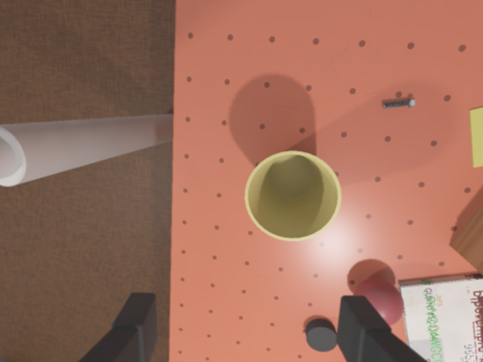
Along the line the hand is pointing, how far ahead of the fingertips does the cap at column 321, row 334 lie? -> 256 millimeters
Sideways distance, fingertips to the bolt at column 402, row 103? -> right: 180 millimeters
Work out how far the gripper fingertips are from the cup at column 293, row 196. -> 274 millimeters
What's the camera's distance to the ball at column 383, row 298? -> 329 millimeters
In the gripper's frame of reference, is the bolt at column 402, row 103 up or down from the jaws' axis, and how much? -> up: 93 millimeters
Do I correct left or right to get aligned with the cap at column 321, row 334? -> right
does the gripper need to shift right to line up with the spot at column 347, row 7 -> yes
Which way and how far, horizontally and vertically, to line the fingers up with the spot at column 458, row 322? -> right: 282 millimeters, down: 171 millimeters
